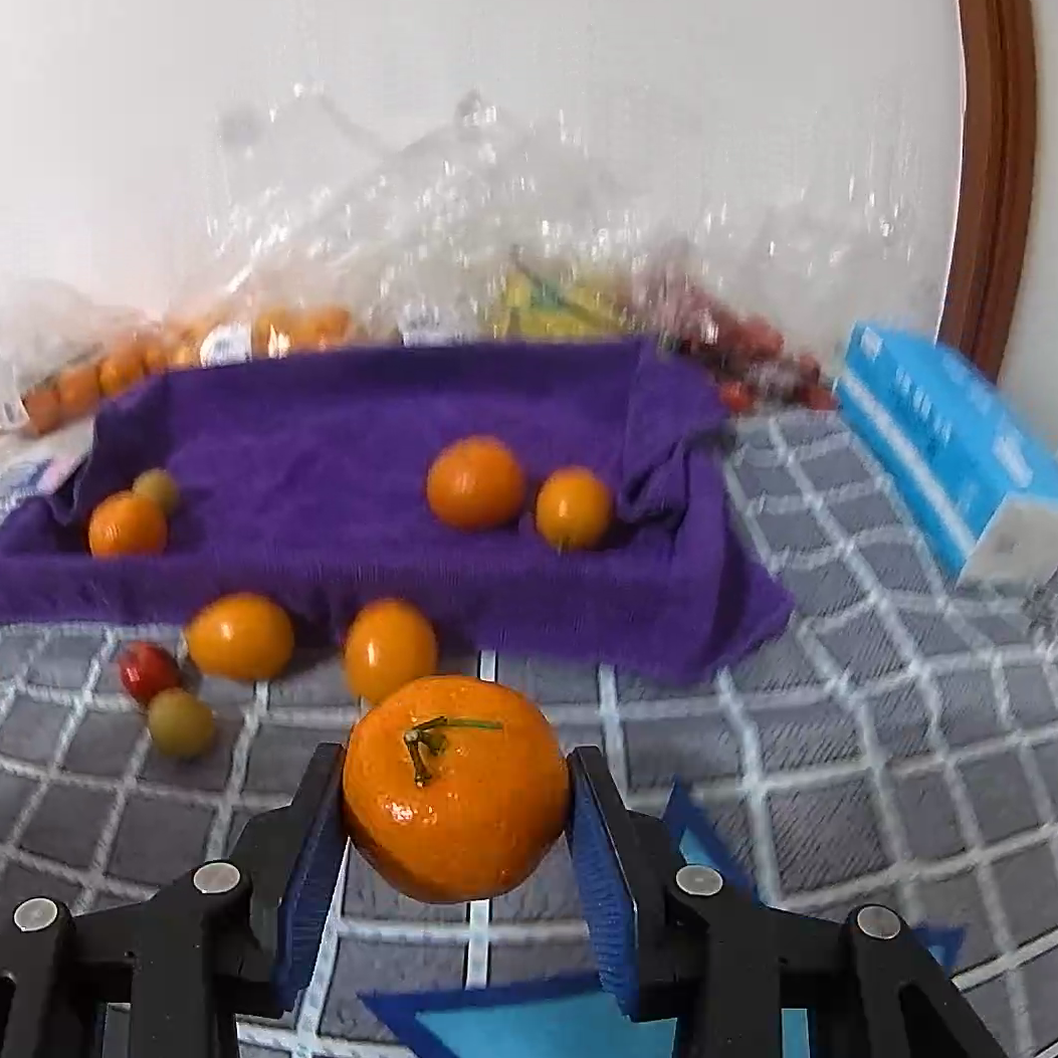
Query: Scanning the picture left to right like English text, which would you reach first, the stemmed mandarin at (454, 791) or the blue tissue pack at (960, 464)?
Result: The stemmed mandarin
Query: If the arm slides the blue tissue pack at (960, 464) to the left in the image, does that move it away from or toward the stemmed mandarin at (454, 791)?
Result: Toward
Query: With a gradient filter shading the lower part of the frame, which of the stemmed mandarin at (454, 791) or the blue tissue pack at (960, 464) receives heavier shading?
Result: The stemmed mandarin
